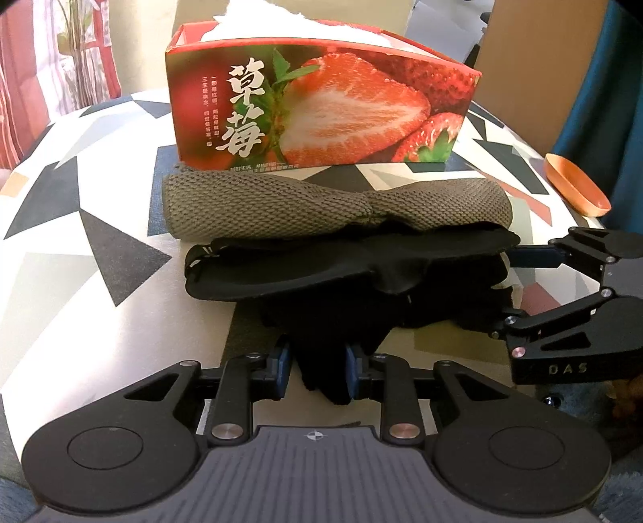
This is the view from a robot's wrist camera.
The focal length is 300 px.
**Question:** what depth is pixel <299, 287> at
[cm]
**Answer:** The depth is 14.1 centimeters.

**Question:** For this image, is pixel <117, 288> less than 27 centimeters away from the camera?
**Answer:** yes

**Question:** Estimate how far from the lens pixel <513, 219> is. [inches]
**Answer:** 11.5 inches.

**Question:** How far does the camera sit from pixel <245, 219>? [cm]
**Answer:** Approximately 19.4 centimeters.

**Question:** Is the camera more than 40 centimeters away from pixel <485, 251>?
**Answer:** no

